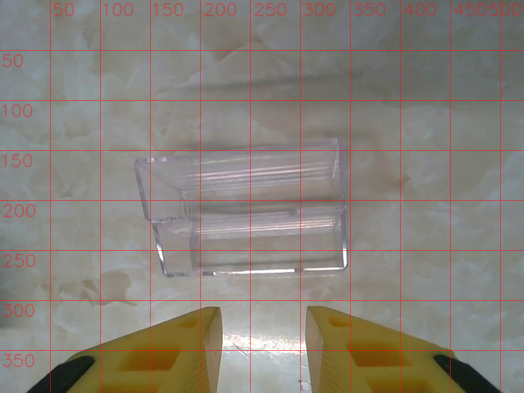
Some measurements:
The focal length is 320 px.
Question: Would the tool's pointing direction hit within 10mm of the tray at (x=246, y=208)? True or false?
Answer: false

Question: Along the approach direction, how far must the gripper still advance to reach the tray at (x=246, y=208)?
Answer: 126mm

